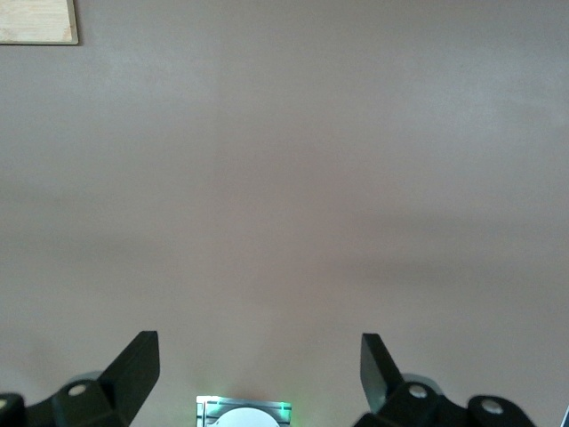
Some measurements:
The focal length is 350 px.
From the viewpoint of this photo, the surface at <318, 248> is 24.7 inches away.
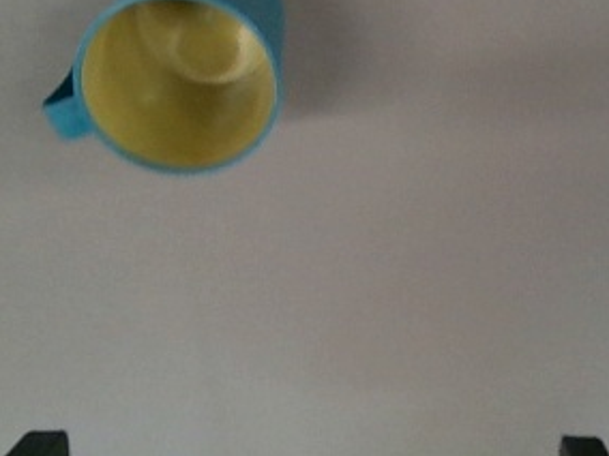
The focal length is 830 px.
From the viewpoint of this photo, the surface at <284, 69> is 17.1 inches away.
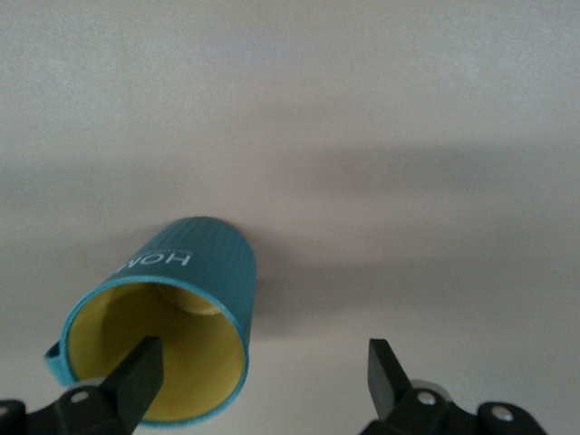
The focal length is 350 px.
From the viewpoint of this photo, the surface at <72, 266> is 9.6 inches away.
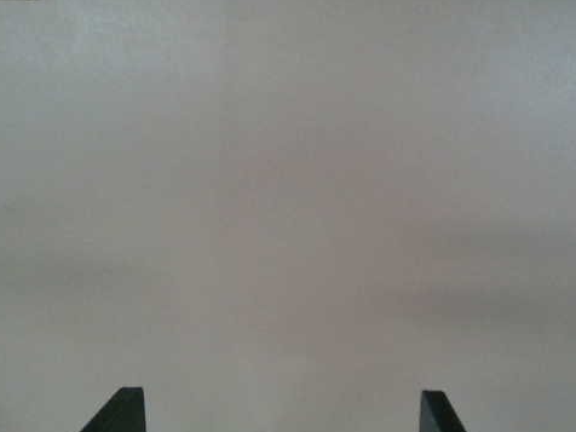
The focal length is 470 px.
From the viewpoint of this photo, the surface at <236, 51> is 22.1 inches away.
